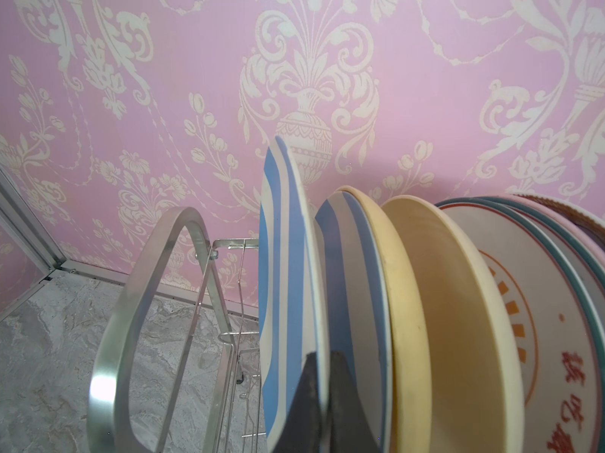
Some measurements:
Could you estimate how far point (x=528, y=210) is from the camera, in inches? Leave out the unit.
6
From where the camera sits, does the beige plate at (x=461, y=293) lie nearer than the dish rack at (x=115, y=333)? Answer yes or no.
yes
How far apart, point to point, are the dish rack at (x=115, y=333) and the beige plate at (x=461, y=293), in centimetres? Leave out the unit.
17
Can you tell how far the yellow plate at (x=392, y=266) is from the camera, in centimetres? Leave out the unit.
12
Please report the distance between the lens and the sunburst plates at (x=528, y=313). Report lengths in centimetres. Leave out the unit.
14
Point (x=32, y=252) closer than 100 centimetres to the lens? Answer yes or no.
yes
